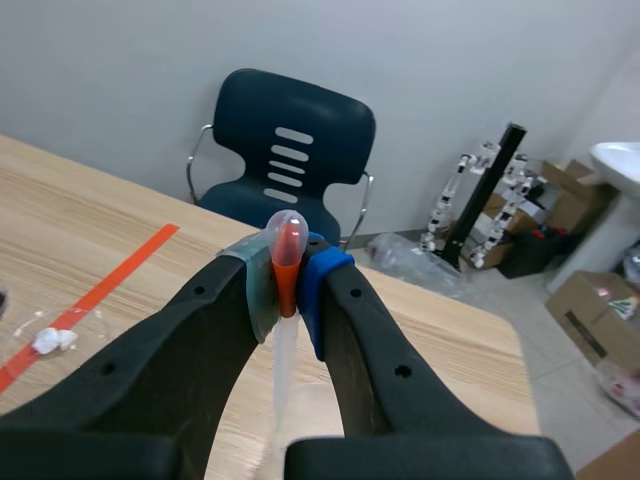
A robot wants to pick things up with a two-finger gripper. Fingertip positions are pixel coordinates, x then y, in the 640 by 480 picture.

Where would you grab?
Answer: [[42, 365], [66, 326]]

